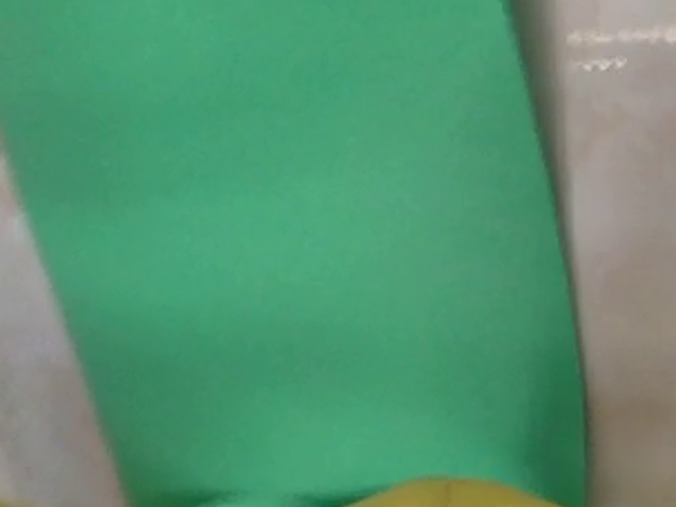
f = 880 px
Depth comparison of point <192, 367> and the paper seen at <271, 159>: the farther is point <192, 367>.
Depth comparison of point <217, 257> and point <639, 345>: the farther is point <217, 257>.
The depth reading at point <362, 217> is 106 millimetres.
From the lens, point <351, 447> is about 121 millimetres away.
